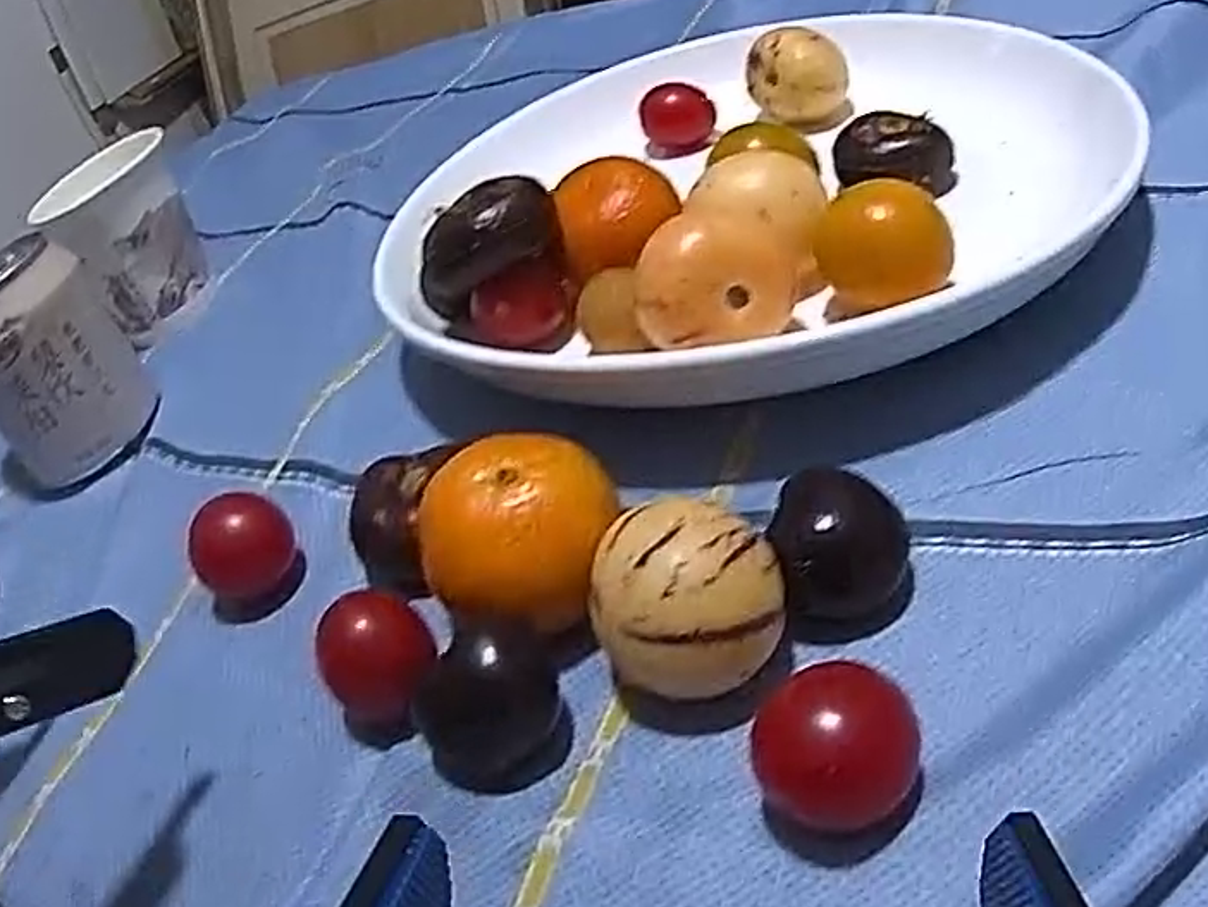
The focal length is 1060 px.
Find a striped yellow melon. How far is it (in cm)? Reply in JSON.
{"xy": [684, 594], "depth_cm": 19.7}
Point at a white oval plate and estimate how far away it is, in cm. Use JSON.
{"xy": [1076, 117], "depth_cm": 32.3}
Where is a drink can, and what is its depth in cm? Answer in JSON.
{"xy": [52, 367], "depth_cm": 32.9}
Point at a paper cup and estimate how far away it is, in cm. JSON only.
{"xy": [129, 229], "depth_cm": 39.3}
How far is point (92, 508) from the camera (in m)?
0.345
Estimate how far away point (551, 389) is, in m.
0.269
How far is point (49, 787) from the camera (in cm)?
24.9
